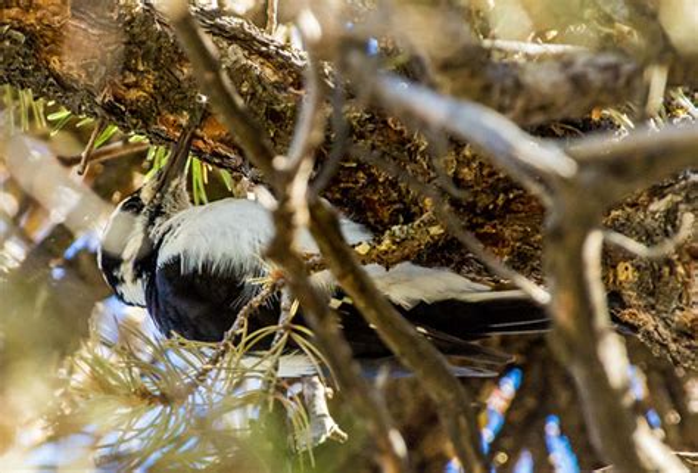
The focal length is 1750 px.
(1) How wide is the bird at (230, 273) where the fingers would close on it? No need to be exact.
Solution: Approx. 2 inches.
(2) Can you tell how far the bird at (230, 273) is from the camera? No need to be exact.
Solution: Approx. 28 inches.
